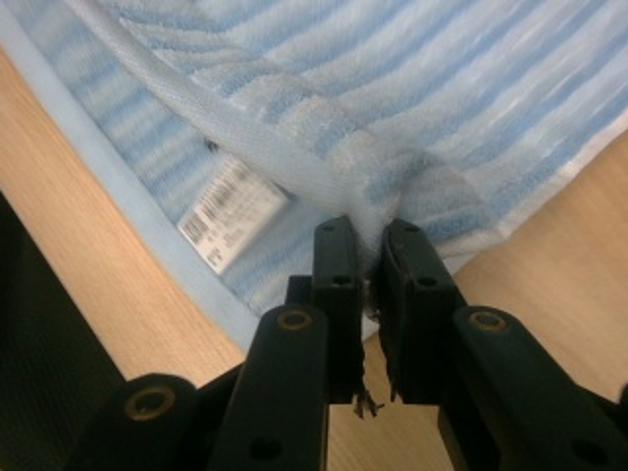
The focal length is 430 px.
viewer distance to the white label located at (x=232, y=210): 166 mm
viewer distance to the spot at (x=587, y=95): 170 mm
viewer distance to the spot at (x=523, y=228): 172 mm
